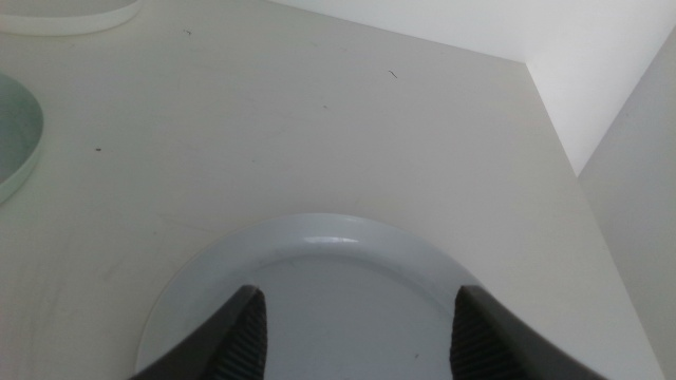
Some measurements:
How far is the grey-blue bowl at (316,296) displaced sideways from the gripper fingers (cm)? It comes to 1.9 cm left.
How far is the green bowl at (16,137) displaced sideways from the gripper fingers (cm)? It comes to 22.2 cm left.
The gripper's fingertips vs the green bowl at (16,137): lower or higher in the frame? In the frame, the gripper's fingertips appear lower than the green bowl at (16,137).
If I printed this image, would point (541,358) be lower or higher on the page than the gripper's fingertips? Point (541,358) is lower in the image.
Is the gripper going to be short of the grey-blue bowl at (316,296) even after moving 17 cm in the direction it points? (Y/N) N
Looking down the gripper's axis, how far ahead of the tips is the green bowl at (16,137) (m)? Looks like 0.211 m.
